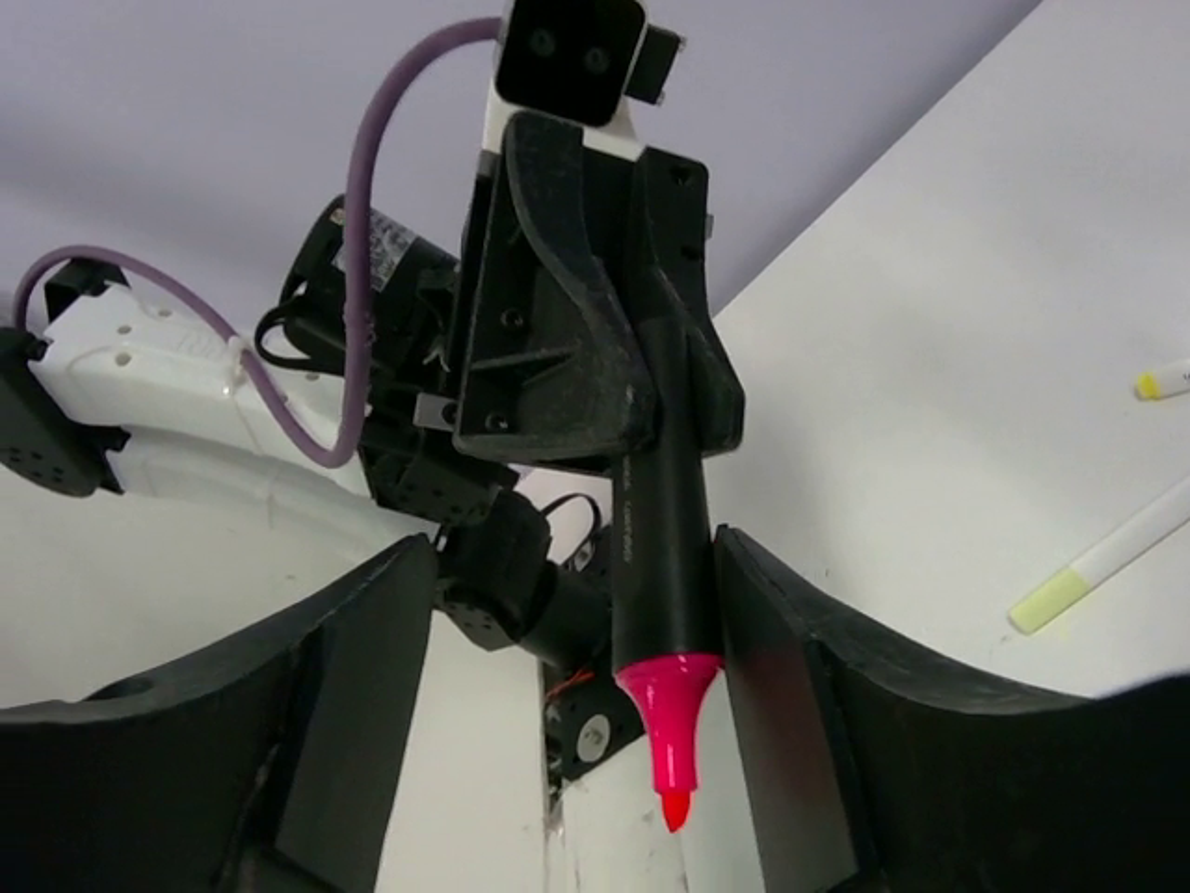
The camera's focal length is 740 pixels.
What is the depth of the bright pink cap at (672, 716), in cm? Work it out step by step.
Real size: about 2.1 cm
Endpoints: (668, 655), (677, 790)
Size in the image = sqrt((677 - 668)^2 + (790 - 655)^2) = 135 px
Distance from the camera = focal length * real size / size in the image = 740 * 2.1 / 135 = 11.5 cm
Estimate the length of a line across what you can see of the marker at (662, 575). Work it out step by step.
Real size: about 2.0 cm
Endpoints: (612, 575), (713, 575)
Size in the image = 713 - 612 = 101 px
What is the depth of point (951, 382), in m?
0.409
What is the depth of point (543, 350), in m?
0.191
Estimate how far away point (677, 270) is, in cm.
19.7
